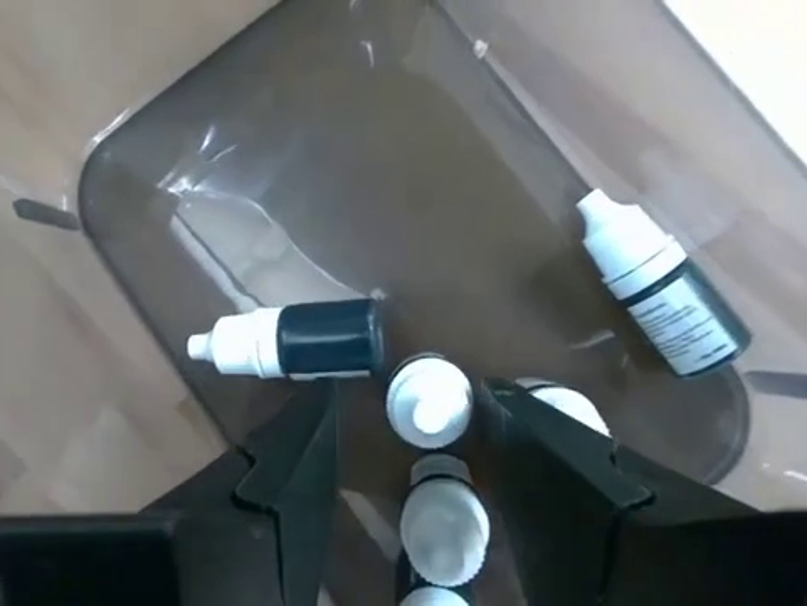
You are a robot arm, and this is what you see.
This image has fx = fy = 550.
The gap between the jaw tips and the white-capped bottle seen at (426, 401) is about 0.5 cm.
